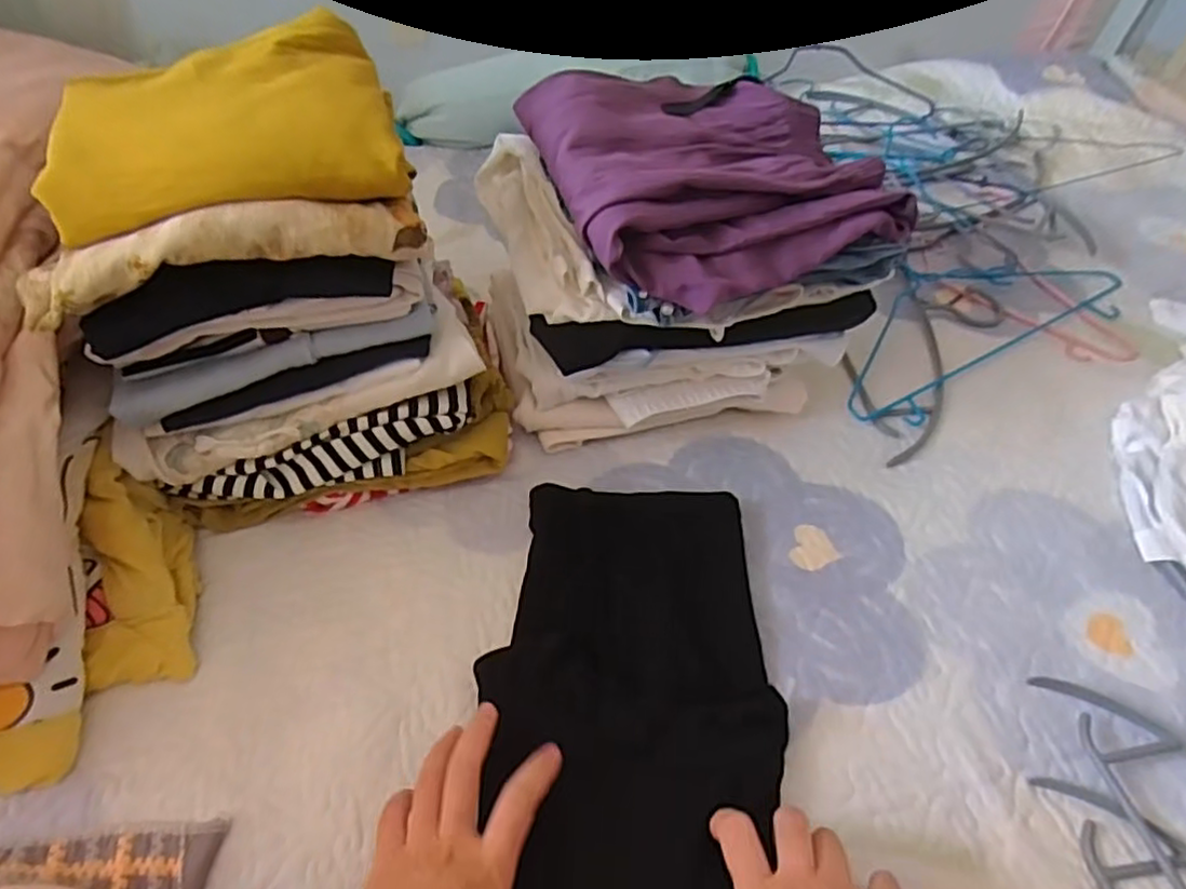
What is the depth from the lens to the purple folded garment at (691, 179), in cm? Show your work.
Opposite edges: (557, 197), (915, 199)
True span parallel to the image plane ≈ 28.1 cm
Apparent span = sqrt((915 - 557)^2 + (199 - 197)^2) = 358 px
Focal length ≈ 720 px
Distance = focal length * true span / apparent span = 720 * 28.1 / 358 = 56.5 cm
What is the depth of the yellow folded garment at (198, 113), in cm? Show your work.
Opposite edges: (30, 190), (397, 132)
True span parallel to the image plane ≈ 25.2 cm
Apparent span = sqrt((397 - 30)^2 + (190 - 132)^2) = 372 px
Distance = focal length * true span / apparent span = 720 * 25.2 / 372 = 48.8 cm
